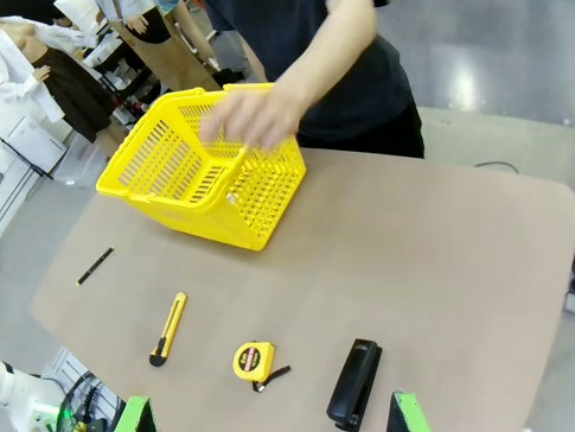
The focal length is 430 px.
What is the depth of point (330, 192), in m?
0.75
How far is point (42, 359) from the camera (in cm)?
245.8
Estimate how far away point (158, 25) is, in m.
1.82
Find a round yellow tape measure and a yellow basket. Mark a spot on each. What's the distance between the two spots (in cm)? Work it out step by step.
Round yellow tape measure: pixel (251, 363), depth: about 63.5 cm
Yellow basket: pixel (225, 191), depth: about 60.5 cm
Difference in the image plane: about 25.3 cm
Depth difference = 63.5 - 60.5 = 3.0 cm
Total distance = sqrt(difference in the image plane^2 + depth difference^2) = sqrt(25.3^2 + 3.0^2) = 25.5 cm
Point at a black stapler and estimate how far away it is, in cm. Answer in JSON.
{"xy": [350, 398], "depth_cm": 50.6}
